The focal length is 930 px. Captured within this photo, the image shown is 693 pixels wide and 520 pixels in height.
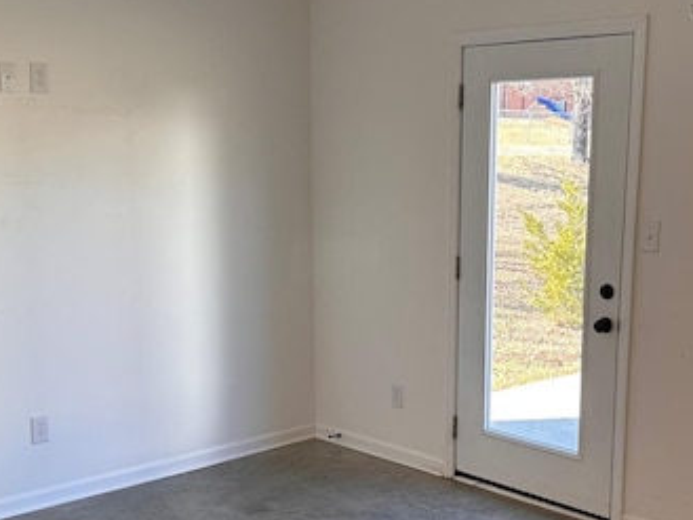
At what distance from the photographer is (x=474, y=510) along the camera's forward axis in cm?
401

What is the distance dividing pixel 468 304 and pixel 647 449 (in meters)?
1.08

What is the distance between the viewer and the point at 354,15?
4.69 m

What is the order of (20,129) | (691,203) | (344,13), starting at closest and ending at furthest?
1. (691,203)
2. (20,129)
3. (344,13)

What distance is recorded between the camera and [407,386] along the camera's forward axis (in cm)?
463

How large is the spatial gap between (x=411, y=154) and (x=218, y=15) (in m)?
1.12

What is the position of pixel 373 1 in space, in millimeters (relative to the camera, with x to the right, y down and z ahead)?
(140, -1235, 4579)

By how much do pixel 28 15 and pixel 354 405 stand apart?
2385 millimetres

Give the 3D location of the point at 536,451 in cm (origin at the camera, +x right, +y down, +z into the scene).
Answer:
(84, 85, 405)

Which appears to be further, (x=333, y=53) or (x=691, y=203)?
(x=333, y=53)

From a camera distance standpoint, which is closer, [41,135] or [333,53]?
[41,135]

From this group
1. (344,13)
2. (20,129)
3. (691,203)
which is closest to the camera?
(691,203)

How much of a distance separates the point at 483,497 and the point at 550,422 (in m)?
0.49

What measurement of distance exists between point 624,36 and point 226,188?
6.76 ft

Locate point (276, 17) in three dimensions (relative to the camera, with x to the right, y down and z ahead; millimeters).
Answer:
(-334, -1197, 4798)

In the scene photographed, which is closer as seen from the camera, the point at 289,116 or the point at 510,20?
the point at 510,20

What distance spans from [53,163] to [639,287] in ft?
8.15

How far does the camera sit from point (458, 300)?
4.33 metres

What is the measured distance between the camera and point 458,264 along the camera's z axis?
4314mm

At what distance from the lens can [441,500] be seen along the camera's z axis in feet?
13.6

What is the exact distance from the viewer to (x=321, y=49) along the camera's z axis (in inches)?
193

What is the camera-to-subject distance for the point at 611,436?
147 inches

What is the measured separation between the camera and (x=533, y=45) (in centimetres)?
389
